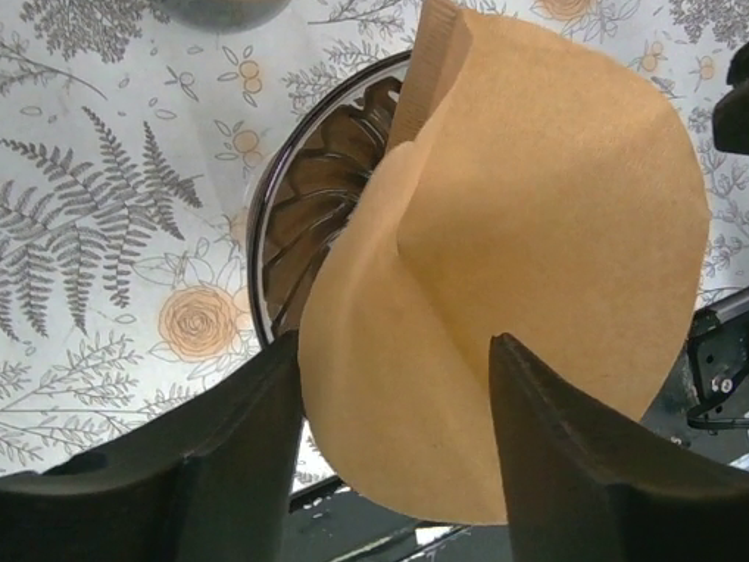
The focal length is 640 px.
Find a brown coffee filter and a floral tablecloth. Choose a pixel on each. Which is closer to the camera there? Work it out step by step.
Brown coffee filter: at (520, 242), depth ≈ 14.2 cm
Floral tablecloth: at (5, 197), depth ≈ 29.7 cm
Depths: 14.2 < 29.7
Closer: brown coffee filter
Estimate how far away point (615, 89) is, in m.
0.14
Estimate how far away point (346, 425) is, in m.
0.14
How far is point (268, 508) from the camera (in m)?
0.10
